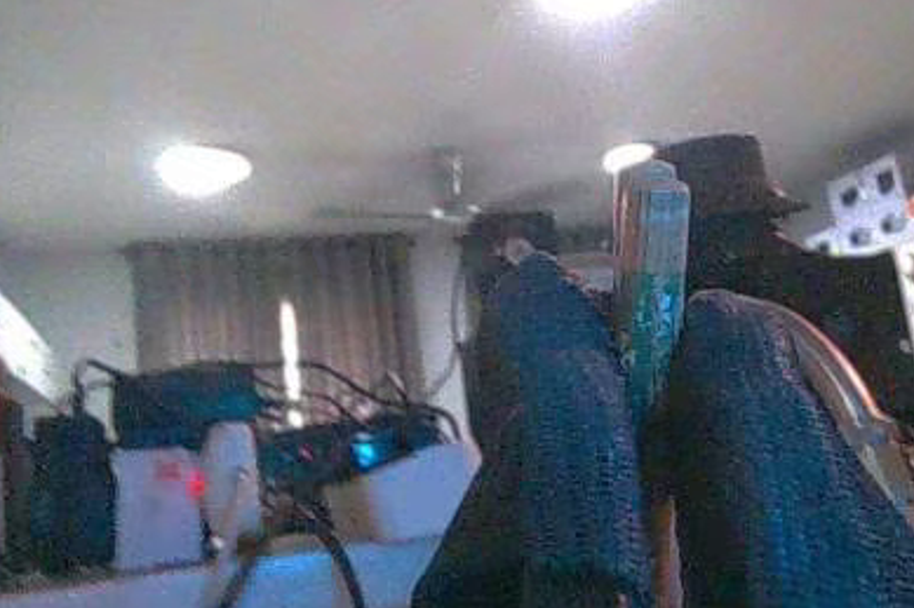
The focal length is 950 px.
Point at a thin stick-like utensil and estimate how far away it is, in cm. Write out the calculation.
Pixel: (652, 259)
Endpoints: (652, 160), (652, 407)
Apparent size = 407 - 160 = 247 px
True size ≈ 2.3 cm
Depth = focal length · true size / apparent size = 950 · 2.3 / 247 = 8.8 cm
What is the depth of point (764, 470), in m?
0.07
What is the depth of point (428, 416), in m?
0.53
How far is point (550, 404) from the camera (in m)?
0.07
